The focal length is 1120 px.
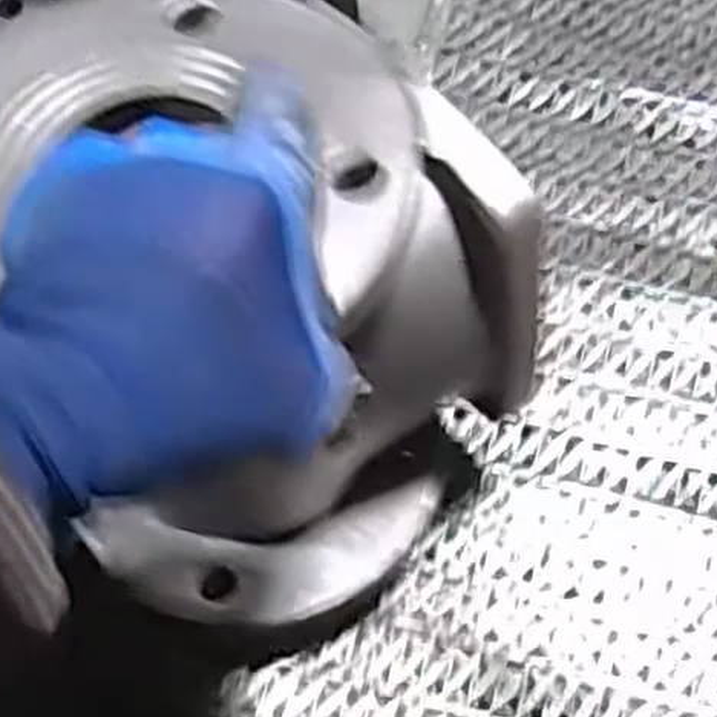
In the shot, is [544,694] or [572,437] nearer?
[544,694]

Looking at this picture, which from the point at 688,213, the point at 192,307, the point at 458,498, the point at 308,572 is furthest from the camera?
the point at 688,213

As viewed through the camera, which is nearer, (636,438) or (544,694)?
(544,694)

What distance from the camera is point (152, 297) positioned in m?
0.298

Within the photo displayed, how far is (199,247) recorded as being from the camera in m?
0.306

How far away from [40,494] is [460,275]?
19.2 centimetres

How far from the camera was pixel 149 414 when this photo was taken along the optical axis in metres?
0.283

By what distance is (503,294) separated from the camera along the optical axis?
0.412 meters

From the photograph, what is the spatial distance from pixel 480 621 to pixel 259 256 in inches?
10.91

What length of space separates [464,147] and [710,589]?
0.259m

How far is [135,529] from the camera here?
0.515 meters

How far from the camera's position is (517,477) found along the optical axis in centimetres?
55.3

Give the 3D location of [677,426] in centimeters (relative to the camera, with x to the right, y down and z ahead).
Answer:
(16.3, 3.4, 56.0)

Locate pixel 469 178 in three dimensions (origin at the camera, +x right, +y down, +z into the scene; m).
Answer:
(0.039, -0.061, 0.392)

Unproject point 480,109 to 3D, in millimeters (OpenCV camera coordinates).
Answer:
(69, -139, 645)

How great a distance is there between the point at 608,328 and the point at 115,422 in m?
0.364

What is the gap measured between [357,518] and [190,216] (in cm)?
22.9

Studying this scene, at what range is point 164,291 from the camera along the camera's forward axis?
0.981ft

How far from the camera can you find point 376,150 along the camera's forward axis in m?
0.379

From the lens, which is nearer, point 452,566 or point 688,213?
point 452,566

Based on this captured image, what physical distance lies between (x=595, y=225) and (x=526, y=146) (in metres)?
0.062

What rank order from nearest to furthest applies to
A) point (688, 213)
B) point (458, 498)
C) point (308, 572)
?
1. point (308, 572)
2. point (458, 498)
3. point (688, 213)

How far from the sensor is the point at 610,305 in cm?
59.2
